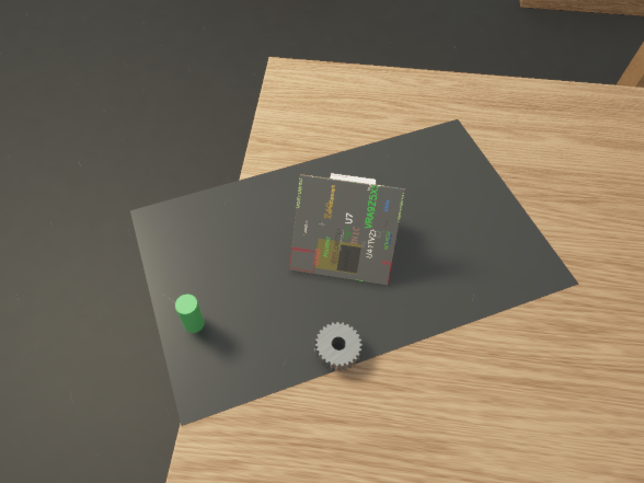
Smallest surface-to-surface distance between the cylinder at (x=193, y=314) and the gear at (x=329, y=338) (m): 0.137
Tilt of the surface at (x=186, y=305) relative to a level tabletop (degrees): 0
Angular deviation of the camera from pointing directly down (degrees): 33
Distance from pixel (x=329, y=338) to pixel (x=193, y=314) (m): 0.157
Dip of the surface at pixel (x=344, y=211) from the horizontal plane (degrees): 51
